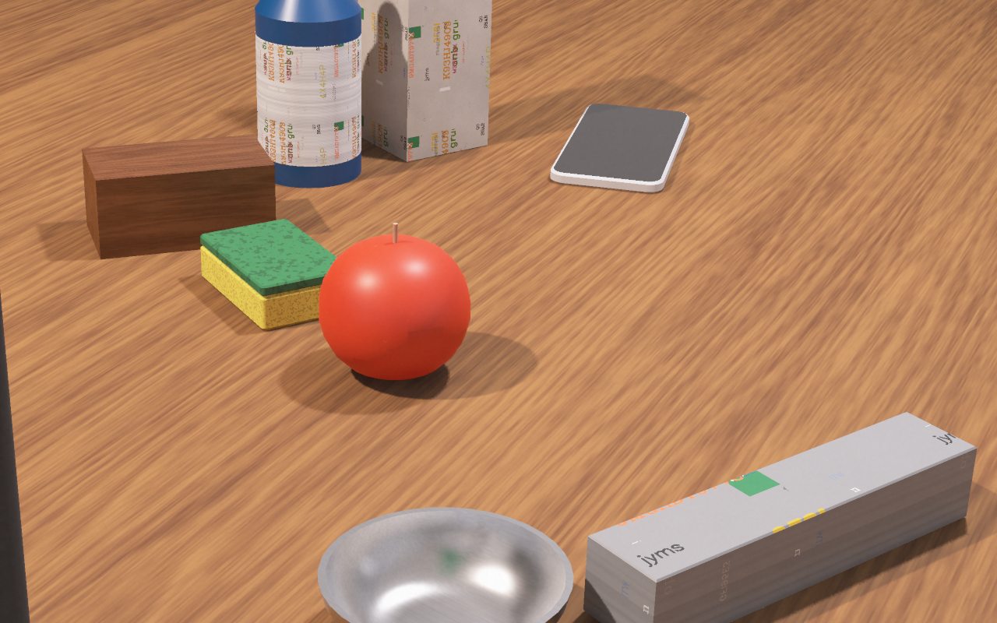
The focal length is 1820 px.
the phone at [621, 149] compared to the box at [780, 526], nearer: the box
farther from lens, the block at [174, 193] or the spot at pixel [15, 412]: the block at [174, 193]
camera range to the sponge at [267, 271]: 990 mm
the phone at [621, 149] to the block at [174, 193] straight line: 333 mm
